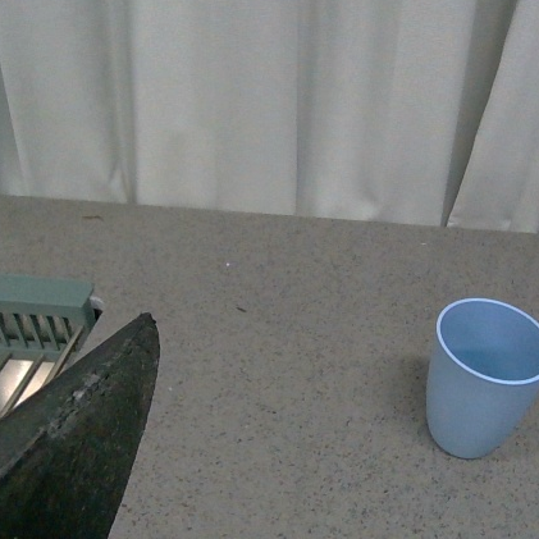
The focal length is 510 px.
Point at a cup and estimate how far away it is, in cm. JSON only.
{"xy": [493, 353], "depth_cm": 39.3}
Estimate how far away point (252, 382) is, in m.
0.43
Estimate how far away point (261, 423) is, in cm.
40.0
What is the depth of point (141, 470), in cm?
36.0
